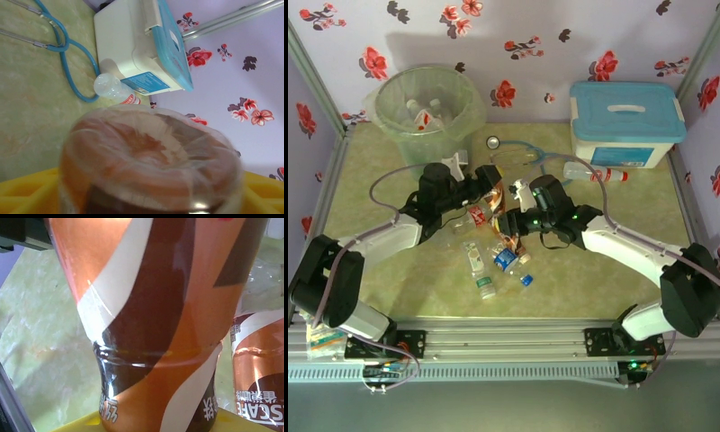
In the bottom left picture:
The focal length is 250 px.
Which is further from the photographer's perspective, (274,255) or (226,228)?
(274,255)

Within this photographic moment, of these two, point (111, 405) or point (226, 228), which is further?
point (111, 405)

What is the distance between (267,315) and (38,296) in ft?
1.325

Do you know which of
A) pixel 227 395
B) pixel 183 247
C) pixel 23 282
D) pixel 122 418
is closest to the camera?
pixel 183 247

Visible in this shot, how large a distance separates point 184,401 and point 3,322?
1.718 ft

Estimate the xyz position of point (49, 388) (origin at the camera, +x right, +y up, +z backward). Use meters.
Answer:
(-0.133, -0.092, -0.363)

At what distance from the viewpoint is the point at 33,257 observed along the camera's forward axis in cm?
50.7

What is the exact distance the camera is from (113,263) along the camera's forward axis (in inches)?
1.86

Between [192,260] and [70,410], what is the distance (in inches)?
12.82

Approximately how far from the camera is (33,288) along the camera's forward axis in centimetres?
47.3

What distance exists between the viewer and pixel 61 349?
0.373 metres

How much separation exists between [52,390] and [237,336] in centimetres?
28.3

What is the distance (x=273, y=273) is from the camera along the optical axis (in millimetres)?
192

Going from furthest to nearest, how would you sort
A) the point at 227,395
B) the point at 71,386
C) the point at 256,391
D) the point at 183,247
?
the point at 71,386 → the point at 227,395 → the point at 256,391 → the point at 183,247

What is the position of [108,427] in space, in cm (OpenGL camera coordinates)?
(-1.0, -2.9, -7.0)

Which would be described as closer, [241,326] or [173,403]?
[173,403]

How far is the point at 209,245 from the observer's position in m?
0.044

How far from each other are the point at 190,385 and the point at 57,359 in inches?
13.50

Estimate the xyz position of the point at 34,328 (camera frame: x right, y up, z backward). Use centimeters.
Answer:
(-18.3, -0.7, -42.9)

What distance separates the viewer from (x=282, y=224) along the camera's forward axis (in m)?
0.212

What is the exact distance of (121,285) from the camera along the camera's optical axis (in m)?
0.049

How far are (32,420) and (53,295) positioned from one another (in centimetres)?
20.0

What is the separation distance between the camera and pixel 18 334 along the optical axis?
0.455 m
